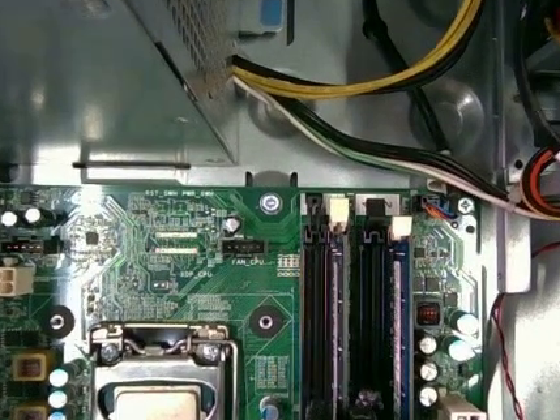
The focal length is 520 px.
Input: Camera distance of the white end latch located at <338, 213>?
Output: 17.6 cm or so.
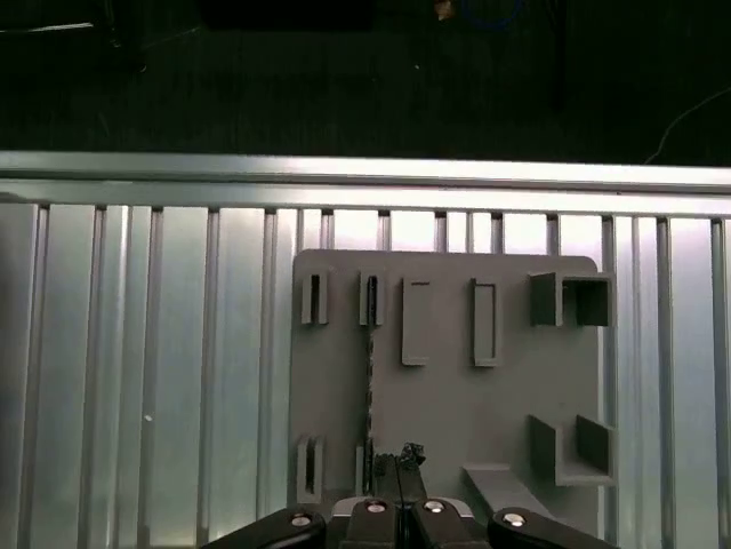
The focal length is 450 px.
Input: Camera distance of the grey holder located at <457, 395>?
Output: 30.4 cm or so.
